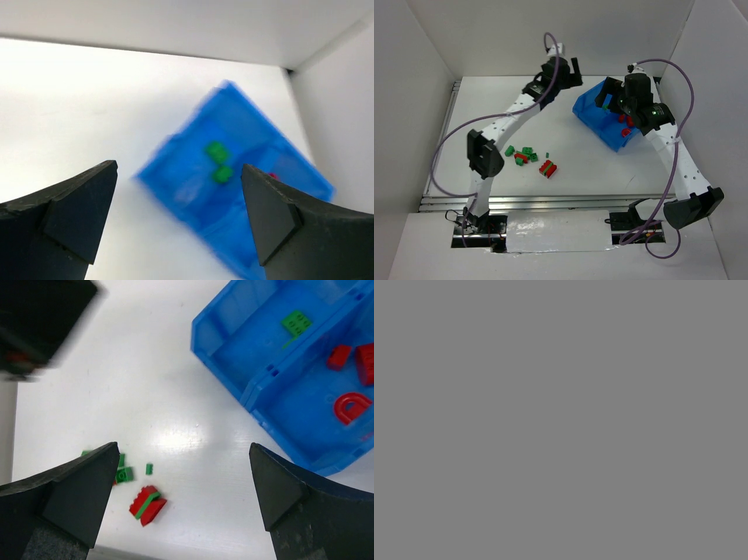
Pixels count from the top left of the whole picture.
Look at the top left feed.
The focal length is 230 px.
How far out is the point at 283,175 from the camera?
483 mm

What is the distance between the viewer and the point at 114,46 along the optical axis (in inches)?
18.84

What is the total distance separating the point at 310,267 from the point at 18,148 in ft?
1.365

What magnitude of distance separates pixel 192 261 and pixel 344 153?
0.450m

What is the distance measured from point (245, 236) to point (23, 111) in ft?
1.519

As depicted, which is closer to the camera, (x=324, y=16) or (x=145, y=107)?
(x=145, y=107)

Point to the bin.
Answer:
[193,192]

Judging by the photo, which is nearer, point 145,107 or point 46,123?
point 46,123

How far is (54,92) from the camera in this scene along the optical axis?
1.319 ft

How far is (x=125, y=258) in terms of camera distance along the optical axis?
1.208ft

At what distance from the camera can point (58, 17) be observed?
0.386m

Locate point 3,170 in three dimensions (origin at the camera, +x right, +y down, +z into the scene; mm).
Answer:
(-274, 42, 340)

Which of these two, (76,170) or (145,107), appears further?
(145,107)

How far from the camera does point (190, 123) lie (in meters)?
0.388

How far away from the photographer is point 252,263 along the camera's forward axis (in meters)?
0.444

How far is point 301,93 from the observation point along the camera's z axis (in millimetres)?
662

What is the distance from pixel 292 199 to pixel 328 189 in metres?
0.421

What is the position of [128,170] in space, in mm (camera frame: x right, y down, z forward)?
(-105, 51, 411)
